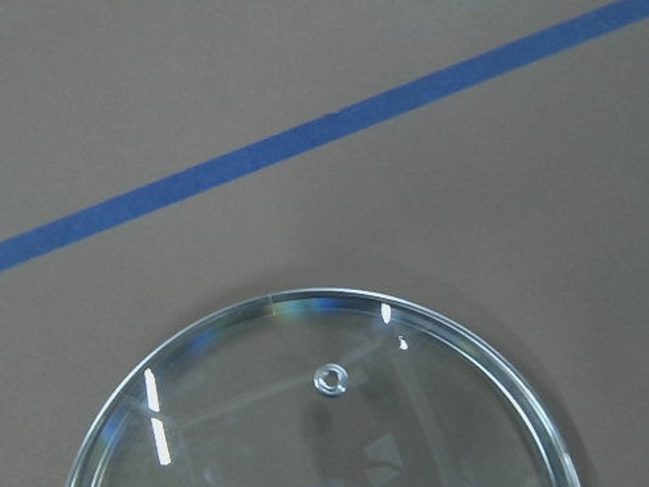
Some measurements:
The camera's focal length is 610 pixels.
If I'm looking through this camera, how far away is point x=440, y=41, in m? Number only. 0.235
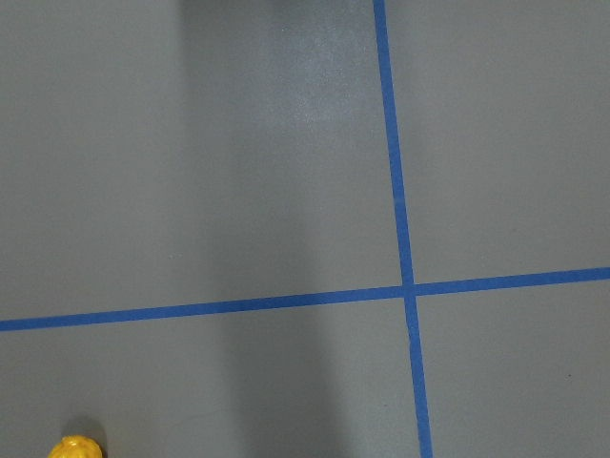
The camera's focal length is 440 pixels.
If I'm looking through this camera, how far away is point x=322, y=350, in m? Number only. 0.384
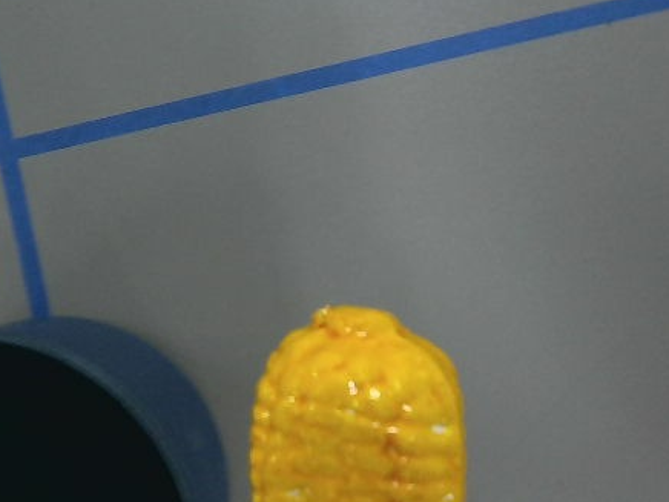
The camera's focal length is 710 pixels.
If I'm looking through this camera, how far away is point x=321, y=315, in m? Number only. 0.179
